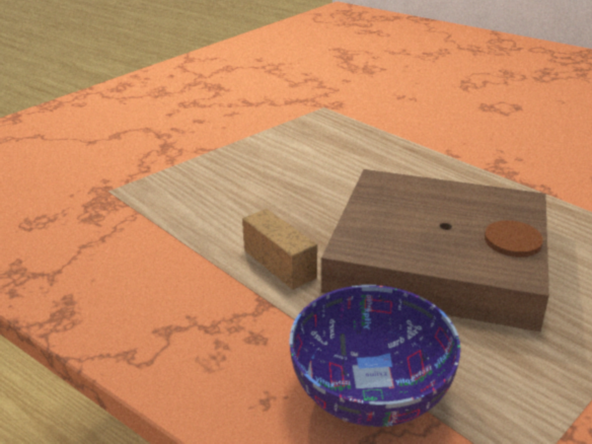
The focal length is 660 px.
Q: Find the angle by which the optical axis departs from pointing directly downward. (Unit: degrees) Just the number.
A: 57
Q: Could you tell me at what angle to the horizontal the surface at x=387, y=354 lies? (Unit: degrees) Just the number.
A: 34
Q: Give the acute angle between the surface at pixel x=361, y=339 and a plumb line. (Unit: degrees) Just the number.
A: 48
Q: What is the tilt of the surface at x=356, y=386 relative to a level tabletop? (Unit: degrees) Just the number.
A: 0
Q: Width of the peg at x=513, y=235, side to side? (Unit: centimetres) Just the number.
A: 5.3
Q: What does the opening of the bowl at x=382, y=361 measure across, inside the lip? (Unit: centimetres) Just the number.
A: 12.3
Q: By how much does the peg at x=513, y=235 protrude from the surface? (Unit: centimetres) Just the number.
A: 0.7
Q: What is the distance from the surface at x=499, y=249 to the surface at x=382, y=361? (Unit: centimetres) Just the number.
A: 15.9
